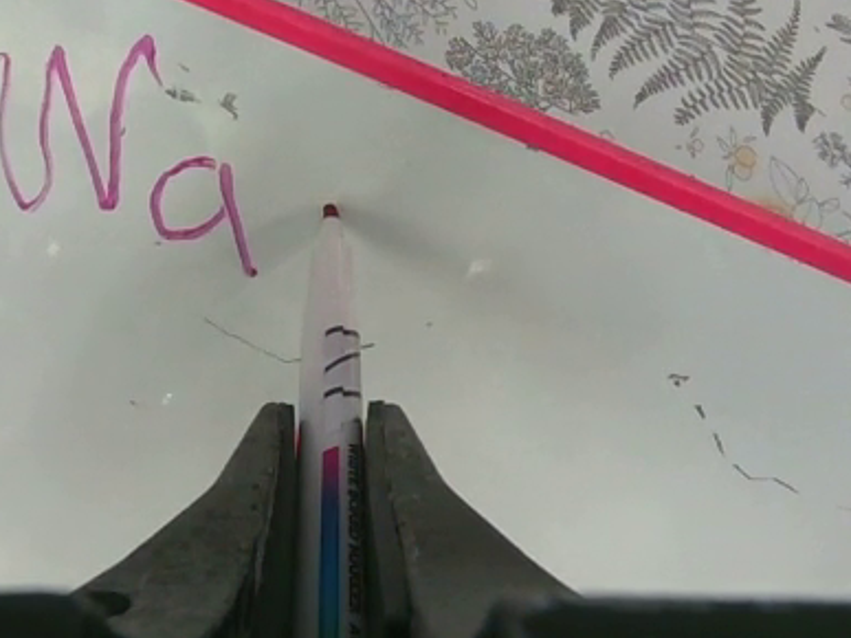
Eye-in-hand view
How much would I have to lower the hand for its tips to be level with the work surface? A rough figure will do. The tips are 25 cm up.
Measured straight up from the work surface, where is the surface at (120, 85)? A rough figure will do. Its height is 22 cm.
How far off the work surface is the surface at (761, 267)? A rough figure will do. It's 23 cm up.
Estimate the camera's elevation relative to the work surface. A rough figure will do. The camera is at 40 cm.
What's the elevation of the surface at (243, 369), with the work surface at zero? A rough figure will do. Its height is 18 cm.
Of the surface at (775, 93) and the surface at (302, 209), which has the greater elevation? It's the surface at (302, 209).
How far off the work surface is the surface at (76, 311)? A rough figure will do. It's 18 cm up.
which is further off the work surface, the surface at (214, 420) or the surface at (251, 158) It's the surface at (251, 158).
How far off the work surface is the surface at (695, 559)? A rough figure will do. Its height is 18 cm.
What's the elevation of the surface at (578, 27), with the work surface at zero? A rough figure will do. It's 0 cm up.
